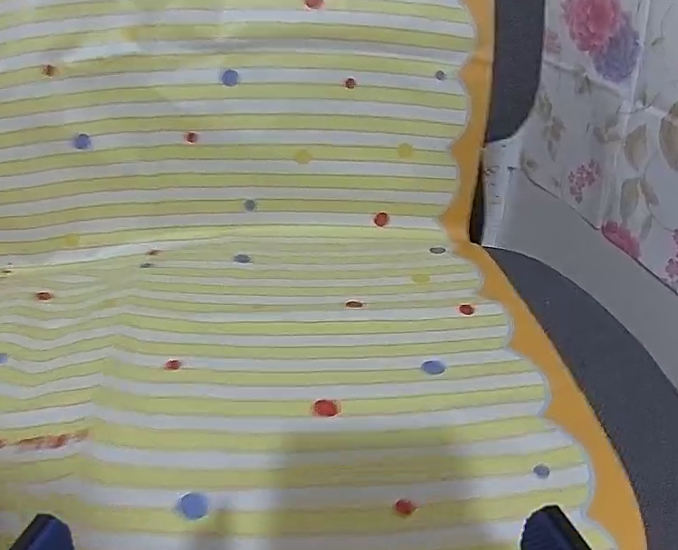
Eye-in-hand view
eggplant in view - false
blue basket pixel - can't see any blue basket
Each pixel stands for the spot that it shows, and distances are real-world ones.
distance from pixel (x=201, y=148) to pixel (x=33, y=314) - 7.8 inches
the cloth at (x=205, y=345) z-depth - 13.9 inches
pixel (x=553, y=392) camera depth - 12.6 inches
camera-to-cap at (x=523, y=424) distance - no cap in this image
